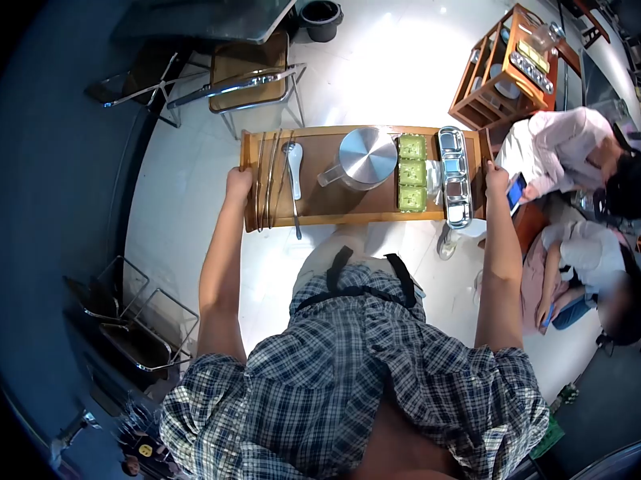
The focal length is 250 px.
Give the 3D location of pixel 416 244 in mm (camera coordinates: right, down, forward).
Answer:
(584, 32, 1426)

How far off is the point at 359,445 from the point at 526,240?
124.2 cm

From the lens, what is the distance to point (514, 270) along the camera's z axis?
337 mm

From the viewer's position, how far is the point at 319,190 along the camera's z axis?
0.60m

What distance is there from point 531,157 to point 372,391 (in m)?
1.11

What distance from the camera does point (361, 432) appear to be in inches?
5.71

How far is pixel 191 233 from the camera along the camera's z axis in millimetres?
1657

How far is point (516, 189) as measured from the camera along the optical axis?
0.71 m

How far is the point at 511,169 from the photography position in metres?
0.74

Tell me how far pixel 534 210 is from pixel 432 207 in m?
0.78

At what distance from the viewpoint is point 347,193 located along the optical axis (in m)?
0.60

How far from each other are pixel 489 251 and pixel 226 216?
20.22 inches

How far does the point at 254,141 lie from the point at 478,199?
2.067 ft

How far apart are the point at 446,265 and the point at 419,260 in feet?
0.72

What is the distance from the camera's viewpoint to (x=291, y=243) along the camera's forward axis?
5.102 feet

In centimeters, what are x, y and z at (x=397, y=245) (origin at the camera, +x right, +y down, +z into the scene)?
(46.3, 3.7, 143.0)

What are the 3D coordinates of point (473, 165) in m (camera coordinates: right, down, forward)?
(0.424, -0.208, 0.566)

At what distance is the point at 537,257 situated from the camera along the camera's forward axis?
83.3 cm
